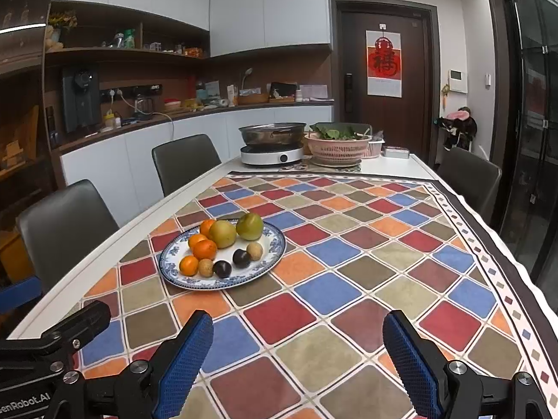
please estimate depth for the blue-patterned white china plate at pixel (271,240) 45.1 centimetres from the camera.
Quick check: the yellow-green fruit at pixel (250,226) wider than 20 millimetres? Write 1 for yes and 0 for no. 1
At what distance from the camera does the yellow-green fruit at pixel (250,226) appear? The camera is 44.1 centimetres from the yellow-green fruit at pixel (250,226).
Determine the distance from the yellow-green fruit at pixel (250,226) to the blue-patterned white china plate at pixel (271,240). I get 4.3 centimetres.
